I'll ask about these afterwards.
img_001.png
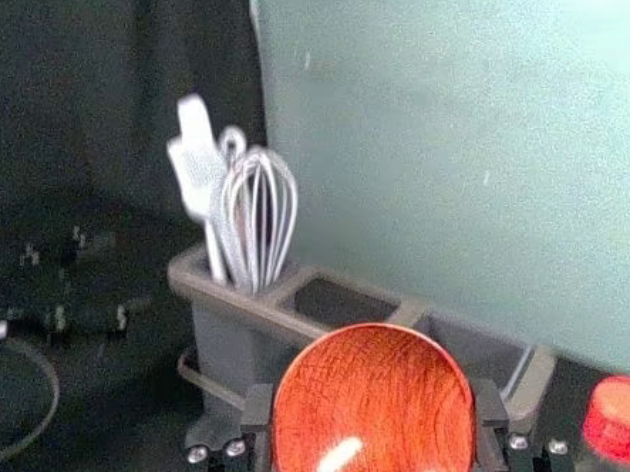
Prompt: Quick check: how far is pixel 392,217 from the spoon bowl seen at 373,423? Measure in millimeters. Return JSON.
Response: {"result_mm": 805}

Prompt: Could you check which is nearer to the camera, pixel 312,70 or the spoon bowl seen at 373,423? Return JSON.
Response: {"result": "spoon bowl seen at 373,423"}

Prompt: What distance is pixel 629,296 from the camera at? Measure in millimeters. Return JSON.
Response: {"result_mm": 785}

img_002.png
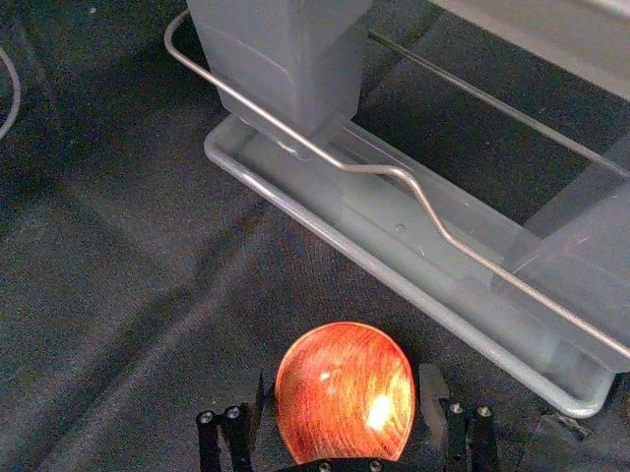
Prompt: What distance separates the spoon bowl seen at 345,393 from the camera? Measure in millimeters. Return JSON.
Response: {"result_mm": 164}

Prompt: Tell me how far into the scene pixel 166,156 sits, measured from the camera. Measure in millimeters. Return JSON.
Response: {"result_mm": 235}

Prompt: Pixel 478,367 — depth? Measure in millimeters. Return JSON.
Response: {"result_mm": 189}

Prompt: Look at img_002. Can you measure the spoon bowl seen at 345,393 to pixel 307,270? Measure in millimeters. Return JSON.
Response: {"result_mm": 67}

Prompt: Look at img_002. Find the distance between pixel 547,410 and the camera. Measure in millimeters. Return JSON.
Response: {"result_mm": 181}

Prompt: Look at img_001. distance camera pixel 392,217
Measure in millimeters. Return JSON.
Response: {"result_mm": 956}

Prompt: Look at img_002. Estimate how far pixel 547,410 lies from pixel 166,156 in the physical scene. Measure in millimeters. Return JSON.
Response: {"result_mm": 246}

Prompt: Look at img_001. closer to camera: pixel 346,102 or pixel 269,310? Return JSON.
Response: {"result": "pixel 269,310"}

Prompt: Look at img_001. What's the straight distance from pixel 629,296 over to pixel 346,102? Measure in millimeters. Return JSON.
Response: {"result_mm": 516}

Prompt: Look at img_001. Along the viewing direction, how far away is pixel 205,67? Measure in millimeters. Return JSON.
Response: {"result_mm": 928}

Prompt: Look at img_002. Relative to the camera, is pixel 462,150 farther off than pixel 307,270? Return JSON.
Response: {"result": true}

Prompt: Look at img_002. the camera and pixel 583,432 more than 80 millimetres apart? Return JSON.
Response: {"result": true}

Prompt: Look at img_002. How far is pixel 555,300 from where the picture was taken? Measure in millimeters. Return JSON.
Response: {"result_mm": 136}

